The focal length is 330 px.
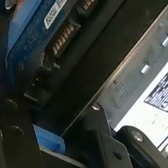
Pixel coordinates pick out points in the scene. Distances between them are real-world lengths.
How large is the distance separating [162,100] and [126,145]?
0.283 m

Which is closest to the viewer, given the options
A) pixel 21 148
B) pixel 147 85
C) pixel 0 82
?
pixel 21 148

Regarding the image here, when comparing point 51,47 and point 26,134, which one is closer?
point 26,134

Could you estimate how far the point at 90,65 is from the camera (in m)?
0.106

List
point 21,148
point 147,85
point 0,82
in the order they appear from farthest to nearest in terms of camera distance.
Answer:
point 147,85 > point 0,82 > point 21,148

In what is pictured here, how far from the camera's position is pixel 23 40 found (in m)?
0.124

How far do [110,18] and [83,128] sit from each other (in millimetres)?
39

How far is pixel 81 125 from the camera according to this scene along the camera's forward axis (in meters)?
0.119

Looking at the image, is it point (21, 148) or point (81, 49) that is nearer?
point (21, 148)

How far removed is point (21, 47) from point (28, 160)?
0.057m

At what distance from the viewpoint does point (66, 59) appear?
0.106m

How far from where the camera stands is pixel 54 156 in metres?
0.098

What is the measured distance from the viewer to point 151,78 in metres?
0.386

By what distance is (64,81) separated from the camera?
108 mm

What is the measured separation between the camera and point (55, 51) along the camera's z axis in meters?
0.107

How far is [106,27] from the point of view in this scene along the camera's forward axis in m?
0.101

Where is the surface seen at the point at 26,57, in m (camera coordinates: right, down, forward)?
(-0.020, -0.010, 0.117)

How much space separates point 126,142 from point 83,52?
0.129ft

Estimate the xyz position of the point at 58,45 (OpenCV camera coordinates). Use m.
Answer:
(-0.008, -0.012, 0.106)

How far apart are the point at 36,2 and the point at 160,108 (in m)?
0.301

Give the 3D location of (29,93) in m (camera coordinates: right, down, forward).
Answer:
(-0.018, 0.003, 0.110)

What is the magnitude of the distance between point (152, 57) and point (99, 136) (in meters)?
0.298

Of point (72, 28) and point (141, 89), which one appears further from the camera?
point (141, 89)
